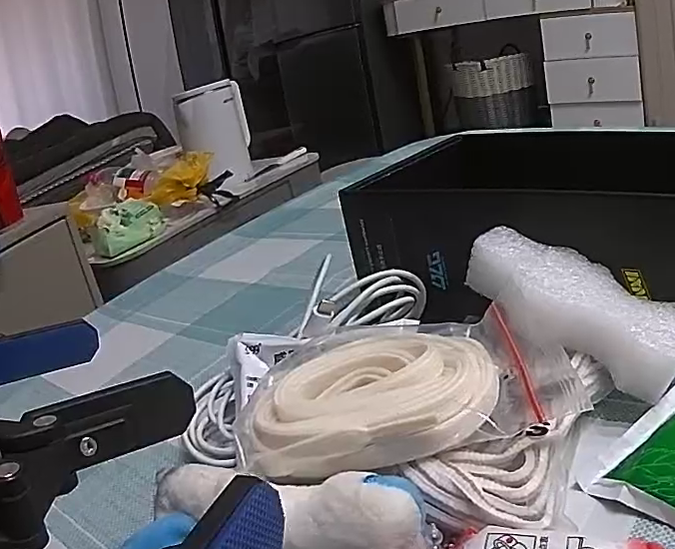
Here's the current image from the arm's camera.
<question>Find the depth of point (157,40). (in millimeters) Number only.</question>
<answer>3243</answer>
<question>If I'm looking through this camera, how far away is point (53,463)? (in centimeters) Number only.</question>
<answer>13.6</answer>
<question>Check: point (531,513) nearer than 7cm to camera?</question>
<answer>No</answer>
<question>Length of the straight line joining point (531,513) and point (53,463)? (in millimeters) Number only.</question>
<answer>129</answer>
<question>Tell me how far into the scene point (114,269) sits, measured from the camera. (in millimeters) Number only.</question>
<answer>1001</answer>
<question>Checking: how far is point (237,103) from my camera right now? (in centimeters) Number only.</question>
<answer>129.9</answer>
